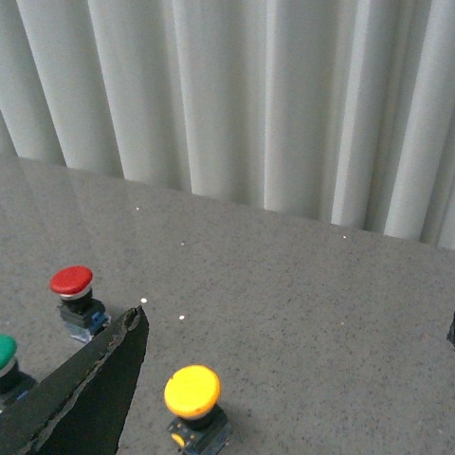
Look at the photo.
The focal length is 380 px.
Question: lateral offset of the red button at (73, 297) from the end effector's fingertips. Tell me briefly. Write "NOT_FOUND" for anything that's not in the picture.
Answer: 183 millimeters left.

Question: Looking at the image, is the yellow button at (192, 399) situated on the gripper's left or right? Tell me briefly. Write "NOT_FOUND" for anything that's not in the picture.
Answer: Left for the yellow button at (192, 399).

